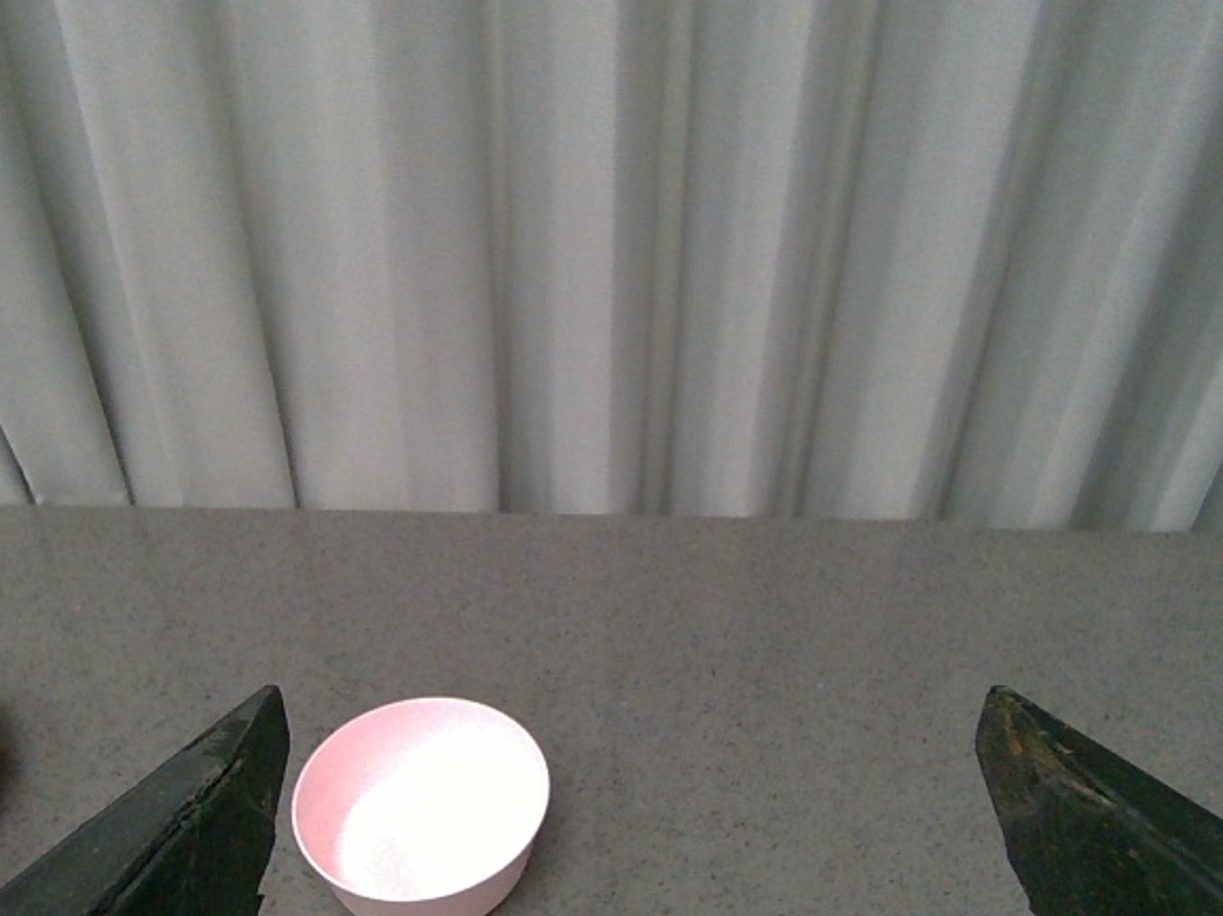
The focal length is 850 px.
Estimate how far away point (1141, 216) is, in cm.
58.1
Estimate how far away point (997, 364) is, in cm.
68.9
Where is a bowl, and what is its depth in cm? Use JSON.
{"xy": [443, 900], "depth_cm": 35.7}
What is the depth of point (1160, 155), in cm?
56.1
